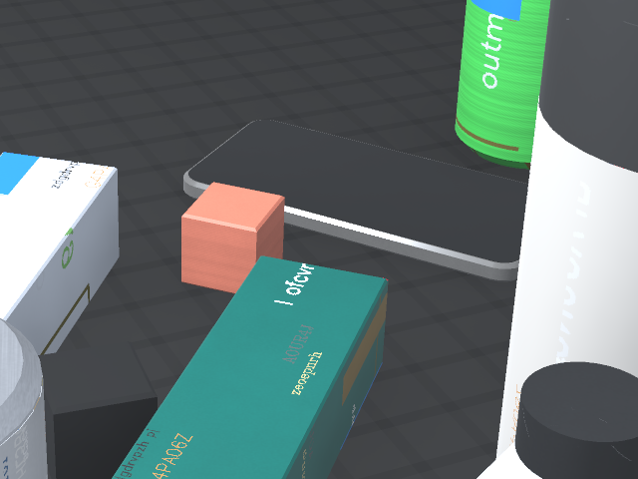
**Which is farther from the spot the photo was taken from, the phone at pixel (x=376, y=197) or the block at pixel (x=94, y=409)?**
The phone

**Which is farther from the spot the photo was taken from, the surface at (x=572, y=12) or the cube at pixel (x=229, y=236)?**
The cube at pixel (x=229, y=236)

**Which is farther from the spot the photo was taken from, the surface at (x=494, y=410) or the surface at (x=109, y=117)?**
The surface at (x=109, y=117)

